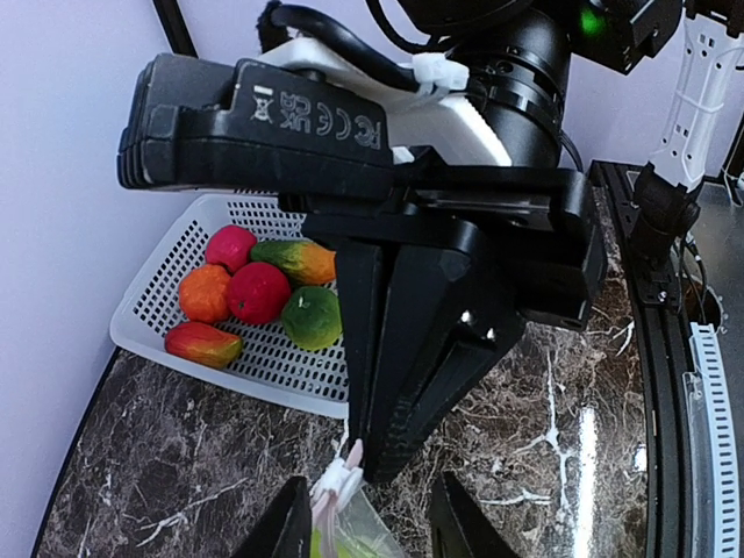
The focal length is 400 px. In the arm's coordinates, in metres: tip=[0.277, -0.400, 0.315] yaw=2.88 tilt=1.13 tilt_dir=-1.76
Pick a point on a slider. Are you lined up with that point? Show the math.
Slider: at (340, 478)
Going straight down, the gripper lands at: (420, 541)
Offset right in the image: about -0.014 m
Offset up in the image: about 0.009 m
Image right, in the arm's axes = (cos(yaw), sin(yaw)) = (cos(2.88), sin(2.88)) = (-0.966, 0.259)
Image up, in the arm's axes = (-sin(yaw), cos(yaw)) = (-0.259, -0.966)
Move = offset right * image right + offset up * image up = -0.014 * (-0.966, 0.259) + 0.009 * (-0.259, -0.966) = (0.011, -0.012) m
New position = tip + move = (0.277, -0.400) + (0.011, -0.012) = (0.288, -0.412) m
Length of the move = sqrt(0.011^2 + (-0.012)^2) = 0.016 m
Lined up (within 0.02 m)? 0.016 < 0.02, so yes
